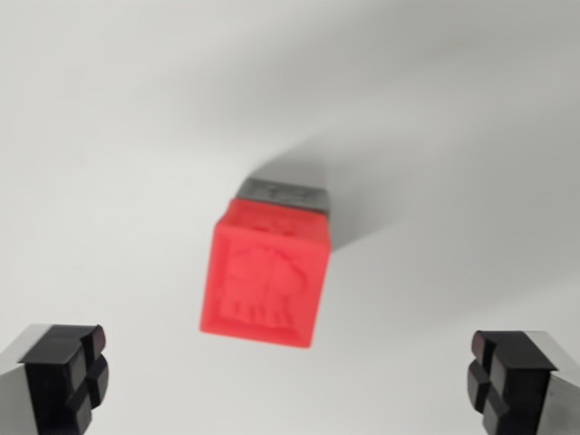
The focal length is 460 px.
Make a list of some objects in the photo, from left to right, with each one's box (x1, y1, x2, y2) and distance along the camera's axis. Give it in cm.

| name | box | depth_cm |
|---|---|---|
| red block | [200, 198, 331, 347] | 21.1 |
| gray block | [237, 178, 330, 215] | 28.7 |

